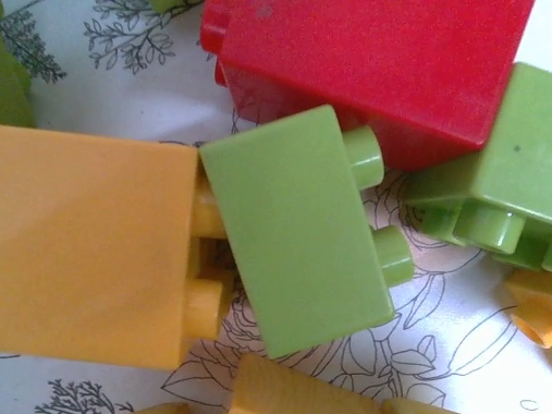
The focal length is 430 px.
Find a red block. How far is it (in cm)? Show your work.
Location: (417, 70)
Endpoints: (225, 85), (505, 85)
Size in pixels = 505 - 225 = 280 px
True size ~ 4.0 cm
Distance from the camera = focal length * true size / size in pixels = 430 * 4.0 / 280 = 6.1 cm
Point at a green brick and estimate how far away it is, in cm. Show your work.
Location: (318, 271)
Endpoints: (279, 120), (349, 333)
Size in pixels = sqrt((349 - 279)**2 + (333 - 120)**2) = 224 px
True size ~ 3.1 cm
Distance from the camera = focal length * true size / size in pixels = 430 * 3.1 / 224 = 6.0 cm
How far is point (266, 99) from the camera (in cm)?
6.7
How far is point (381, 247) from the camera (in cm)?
6.2
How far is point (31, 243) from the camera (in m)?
0.057
